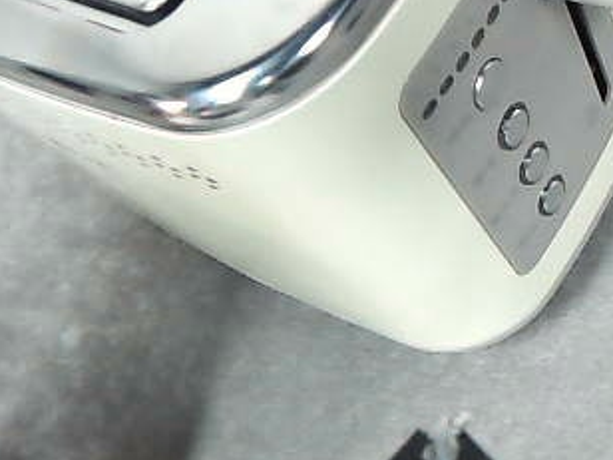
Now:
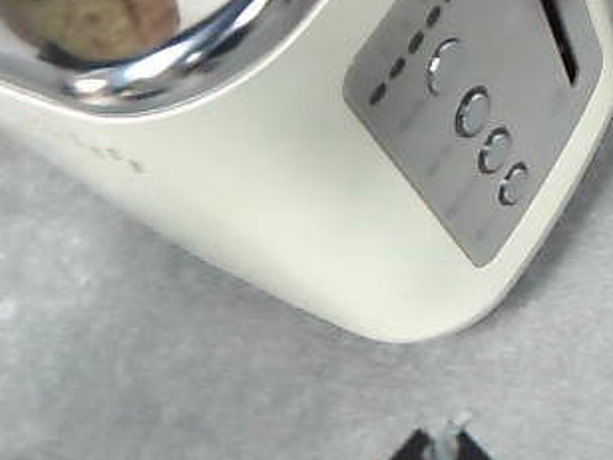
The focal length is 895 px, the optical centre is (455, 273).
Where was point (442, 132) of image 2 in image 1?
[487, 145]
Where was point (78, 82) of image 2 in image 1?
[161, 104]
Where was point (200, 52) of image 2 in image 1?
[271, 75]
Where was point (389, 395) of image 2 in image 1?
[437, 403]
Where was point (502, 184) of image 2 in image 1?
[541, 195]
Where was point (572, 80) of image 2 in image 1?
[603, 97]
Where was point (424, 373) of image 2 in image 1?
[470, 381]
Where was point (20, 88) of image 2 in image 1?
[108, 112]
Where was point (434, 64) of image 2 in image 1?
[479, 82]
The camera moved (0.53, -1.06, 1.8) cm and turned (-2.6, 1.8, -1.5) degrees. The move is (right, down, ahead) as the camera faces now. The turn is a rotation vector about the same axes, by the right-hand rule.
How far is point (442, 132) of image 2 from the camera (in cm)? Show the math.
Match in image 1: (487, 145)
Lens distortion: small
Corrected for the turn = (487, 145) rotated by (2.6, -1.8, 1.5) degrees = (463, 104)
Disparity in y = 104 - 132 = -28 px
Pixels from centre = 104 - 273 = -169 px
Depth = (focal length · move down - pixels from centre · move ahead) / disparity = (895 · (-1.06) - (-169) · 1.8) / (-28) = (-948.7 - (-304.2)) / (-28) = -644.5 / (-28) = 23.0 cm
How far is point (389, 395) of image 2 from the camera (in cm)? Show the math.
Match in image 1: (437, 403)
Lens distortion: small
Corrected for the turn = (437, 403) rotated by (2.6, -1.8, 1.5) degrees = (406, 361)
Disparity in y = 361 - 395 = -34 px
Pixels from centre = 361 - 273 = 88 px
Depth = (focal length · move down - pixels from centre · move ahead) / disparity = (895 · (-1.06) - 88 · 1.8) / (-34) = (-948.7 - 158.4) / (-34) = -1107.1 / (-34) = 32.6 cm
